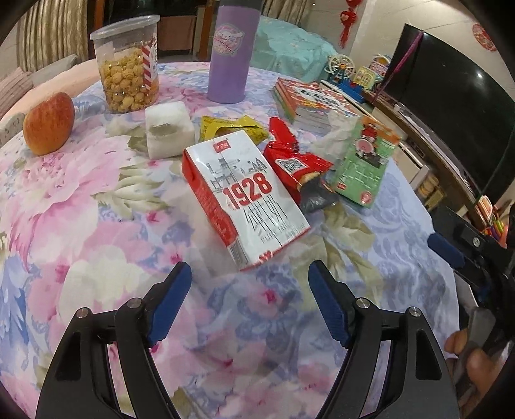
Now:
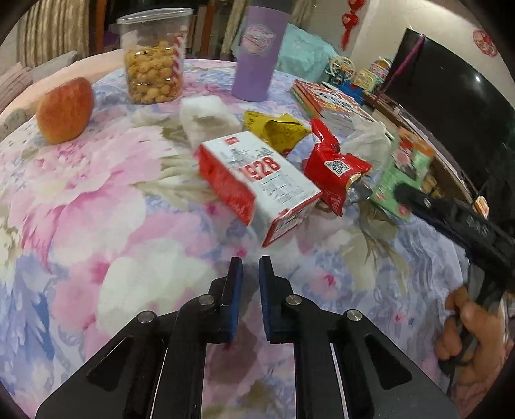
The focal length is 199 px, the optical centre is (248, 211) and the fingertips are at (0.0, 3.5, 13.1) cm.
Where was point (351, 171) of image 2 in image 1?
[306, 170]
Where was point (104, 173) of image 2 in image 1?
[74, 184]
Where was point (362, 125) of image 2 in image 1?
[339, 121]
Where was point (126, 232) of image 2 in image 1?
[82, 238]
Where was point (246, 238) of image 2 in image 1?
[182, 244]
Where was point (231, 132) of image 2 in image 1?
[184, 139]
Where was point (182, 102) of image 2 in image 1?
[146, 111]
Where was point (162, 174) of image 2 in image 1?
[119, 184]
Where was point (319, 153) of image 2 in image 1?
[272, 151]
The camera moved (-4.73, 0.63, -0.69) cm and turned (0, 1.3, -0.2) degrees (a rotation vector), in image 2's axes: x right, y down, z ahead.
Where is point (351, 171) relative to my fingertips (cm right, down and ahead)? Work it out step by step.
Match in image 1: (306, 170)
Lens distortion: too large to triangulate
Depth ≈ 13.1 cm
Right of the camera ≈ 7.6 cm
Down from the camera ≈ -3.0 cm
From the fingertips = (right, down, depth) - fingertips = (7.6, -3.0, 13.1) - (0.0, 3.5, 13.1) = (7.6, -6.5, 0.0) cm
Between the fingers? no
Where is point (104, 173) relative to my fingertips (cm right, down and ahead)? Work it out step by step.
Match in image 1: (74, 184)
Lens distortion: too large to triangulate
Depth ≈ 14.3 cm
Right of the camera ≈ -13.0 cm
Down from the camera ≈ -3.4 cm
From the fingertips = (right, down, depth) - fingertips = (-13.0, -3.4, 14.3) - (0.0, 3.5, 13.1) = (-13.0, -6.9, 1.2) cm
Between the fingers? no
